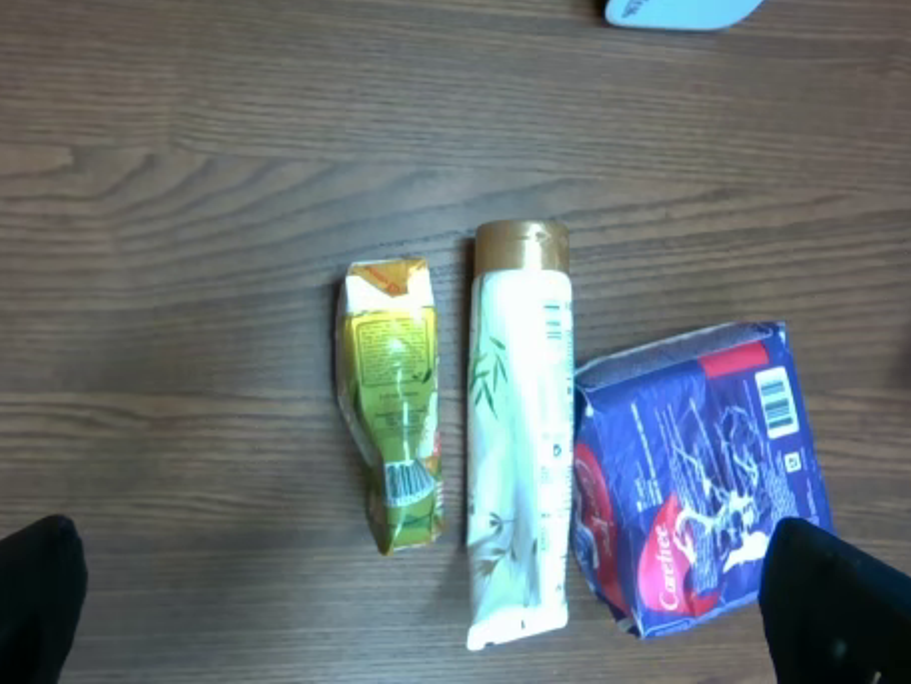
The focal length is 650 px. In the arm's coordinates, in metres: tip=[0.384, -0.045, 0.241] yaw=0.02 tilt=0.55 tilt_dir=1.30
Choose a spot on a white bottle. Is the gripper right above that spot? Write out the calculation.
White bottle: at (522, 311)
Where the gripper would land: (325, 423)
Offset right in the picture ≈ 0.089 m
Offset up in the picture ≈ 0.056 m
Picture right, in the arm's axes = (cos(yaw), sin(yaw)) = (cos(0.02), sin(0.02)) = (1.000, 0.020)
Picture up, in the arm's axes = (-sin(yaw), cos(yaw)) = (-0.020, 1.000)
Move = offset right * picture right + offset up * picture up = 0.089 * (1.000, 0.020) + 0.056 * (-0.020, 1.000) = (0.088, 0.058) m
Target = tip + move = (0.384, -0.045) + (0.088, 0.058) = (0.472, 0.013) m
Length of the move = sqrt(0.088^2 + 0.058^2) = 0.105 m
Lined up (within 0.02 m)? 0.105 >= 0.02, so no
